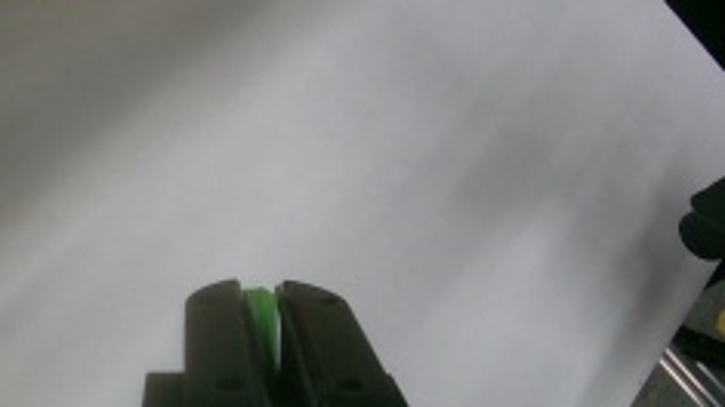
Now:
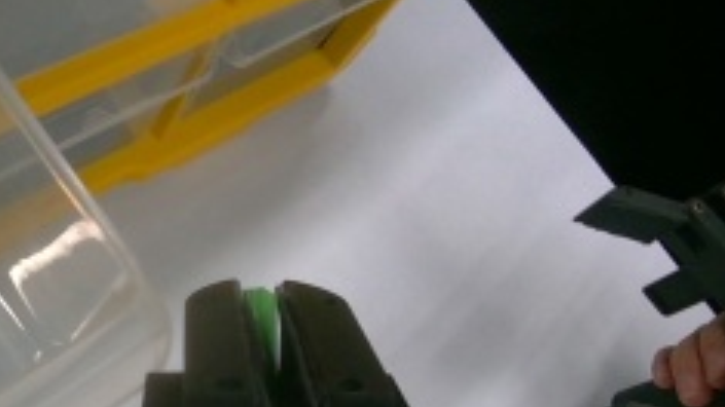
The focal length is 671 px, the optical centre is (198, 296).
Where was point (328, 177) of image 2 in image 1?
out of view
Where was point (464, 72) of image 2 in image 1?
out of view
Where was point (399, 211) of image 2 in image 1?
[394, 15]
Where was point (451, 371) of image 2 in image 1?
[475, 207]
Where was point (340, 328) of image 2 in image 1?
on the gripper
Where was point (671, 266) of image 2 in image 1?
[724, 76]
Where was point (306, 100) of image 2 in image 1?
out of view
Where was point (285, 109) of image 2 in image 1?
out of view
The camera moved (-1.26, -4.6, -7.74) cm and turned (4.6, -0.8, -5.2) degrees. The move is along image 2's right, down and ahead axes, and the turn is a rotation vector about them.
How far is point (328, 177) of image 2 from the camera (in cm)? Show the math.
Match in image 1: out of view, so can't triangulate
Depth by eye ≈ 38.2 cm
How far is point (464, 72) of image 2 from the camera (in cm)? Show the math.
Match in image 1: out of view, so can't triangulate
Depth by eye ≈ 44.3 cm
